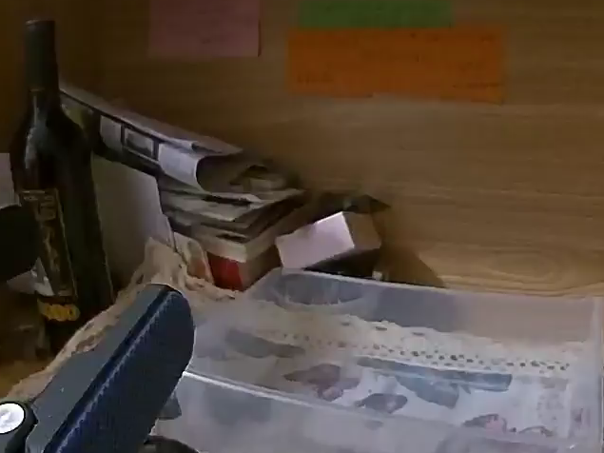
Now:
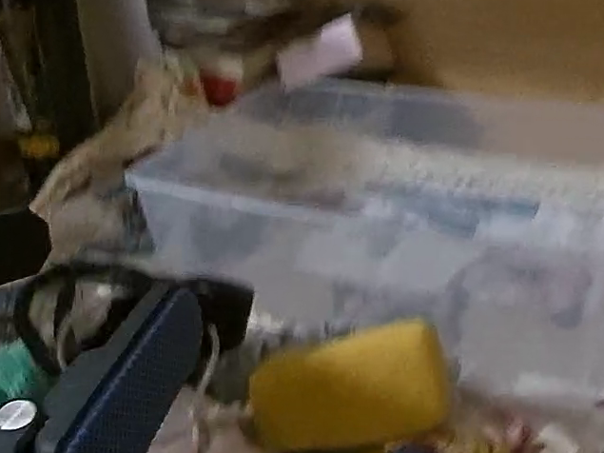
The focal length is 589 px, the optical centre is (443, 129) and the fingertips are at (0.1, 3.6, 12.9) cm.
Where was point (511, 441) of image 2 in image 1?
out of view
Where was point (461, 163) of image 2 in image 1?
[443, 342]
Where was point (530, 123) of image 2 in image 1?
[501, 310]
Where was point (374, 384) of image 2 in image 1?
out of view
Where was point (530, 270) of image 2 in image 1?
[504, 441]
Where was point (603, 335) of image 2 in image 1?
out of view
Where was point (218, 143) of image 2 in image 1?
[224, 320]
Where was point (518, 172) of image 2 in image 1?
[493, 349]
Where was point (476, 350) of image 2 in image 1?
out of view
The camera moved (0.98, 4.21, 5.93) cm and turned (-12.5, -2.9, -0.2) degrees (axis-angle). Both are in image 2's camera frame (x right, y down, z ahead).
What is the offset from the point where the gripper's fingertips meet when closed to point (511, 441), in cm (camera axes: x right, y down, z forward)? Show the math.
Same point in image 1: out of view, so can't triangulate
Estimated depth ~ 17.0 cm
Right of the camera ~ 2.2 cm
Down from the camera ~ 10.0 cm
Offset = (right, down, depth) - fingertips = (2.2, 10.0, 17.0) - (0.1, 3.6, 12.9) = (2.1, 6.4, 4.1) cm
Is that point where the fingertips would close? no
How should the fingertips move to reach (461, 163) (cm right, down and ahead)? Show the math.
Same point in image 1: (443, 342)
Lens distortion: too large to triangulate
Estimated depth ~ 39.2 cm
Right of the camera = (x - centre x) * depth / focal length = (461 - 443) * 39.2 / 589 = 1.2 cm
Down from the camera = (y - centre y) * depth / focal length = (163 - 129) * 39.2 / 589 = 2.3 cm
Offset = (right, down, depth) - fingertips = (1.2, 2.3, 39.2) - (0.1, 3.6, 12.9) = (1.1, -1.3, 26.3) cm
Is that point where the fingertips would close? no
